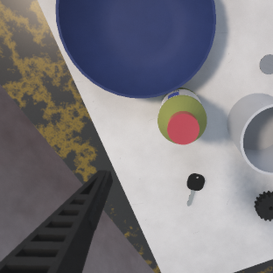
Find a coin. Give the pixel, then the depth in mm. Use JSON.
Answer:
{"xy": [269, 64], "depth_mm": 304}

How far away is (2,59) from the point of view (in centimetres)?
35.6

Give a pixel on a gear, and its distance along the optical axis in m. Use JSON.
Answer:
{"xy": [269, 206], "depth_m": 0.351}

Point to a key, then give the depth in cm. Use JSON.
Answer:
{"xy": [194, 185], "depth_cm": 36.8}

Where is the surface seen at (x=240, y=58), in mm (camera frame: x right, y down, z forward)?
(134, -100, 309)

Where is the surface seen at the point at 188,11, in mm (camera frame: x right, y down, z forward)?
(62, -147, 294)

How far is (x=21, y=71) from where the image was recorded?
0.358m

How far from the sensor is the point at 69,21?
303mm

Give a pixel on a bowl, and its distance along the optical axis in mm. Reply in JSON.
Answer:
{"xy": [135, 14], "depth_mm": 311}

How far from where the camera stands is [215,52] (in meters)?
0.312

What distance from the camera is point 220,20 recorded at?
30.0cm

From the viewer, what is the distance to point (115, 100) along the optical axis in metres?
0.351

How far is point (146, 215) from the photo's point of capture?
0.396m

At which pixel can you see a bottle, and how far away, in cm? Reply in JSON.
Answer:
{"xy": [183, 117], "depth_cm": 23.7}

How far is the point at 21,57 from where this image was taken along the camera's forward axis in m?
0.352
